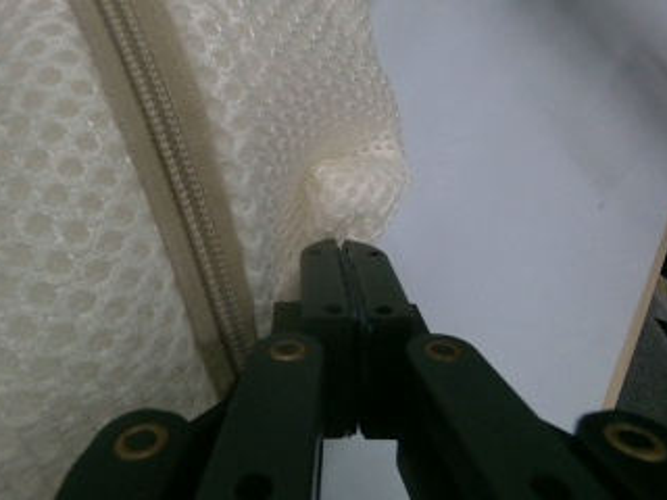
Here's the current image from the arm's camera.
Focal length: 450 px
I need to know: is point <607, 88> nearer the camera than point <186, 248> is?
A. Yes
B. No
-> B.
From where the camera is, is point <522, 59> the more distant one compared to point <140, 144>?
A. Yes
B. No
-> A.
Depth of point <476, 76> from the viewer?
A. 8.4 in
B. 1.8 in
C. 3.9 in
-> A.
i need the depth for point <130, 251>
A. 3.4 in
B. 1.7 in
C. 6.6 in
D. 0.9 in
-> A.
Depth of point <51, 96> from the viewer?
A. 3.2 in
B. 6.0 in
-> A.
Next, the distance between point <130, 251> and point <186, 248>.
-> 0.4 in.
